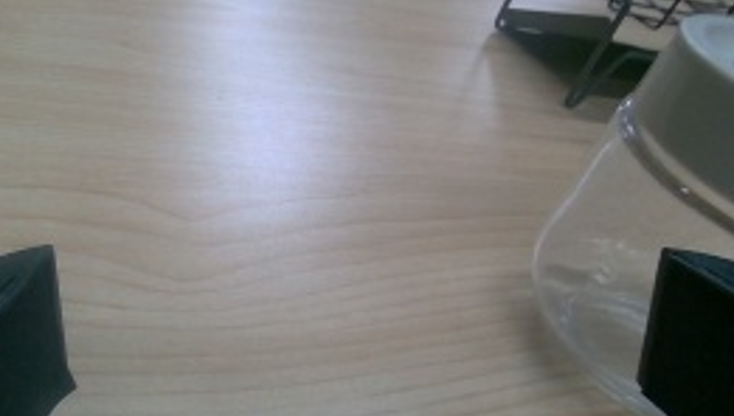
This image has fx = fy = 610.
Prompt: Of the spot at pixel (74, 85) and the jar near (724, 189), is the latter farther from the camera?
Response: No.

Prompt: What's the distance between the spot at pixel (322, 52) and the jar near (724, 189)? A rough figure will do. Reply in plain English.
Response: approx 0.20 meters

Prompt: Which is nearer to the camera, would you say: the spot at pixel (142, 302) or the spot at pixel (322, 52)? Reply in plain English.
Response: The spot at pixel (142, 302) is closest.

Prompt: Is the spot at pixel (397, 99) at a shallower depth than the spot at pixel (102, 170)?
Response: No.

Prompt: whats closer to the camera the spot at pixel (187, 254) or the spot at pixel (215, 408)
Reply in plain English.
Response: The spot at pixel (215, 408) is nearer.

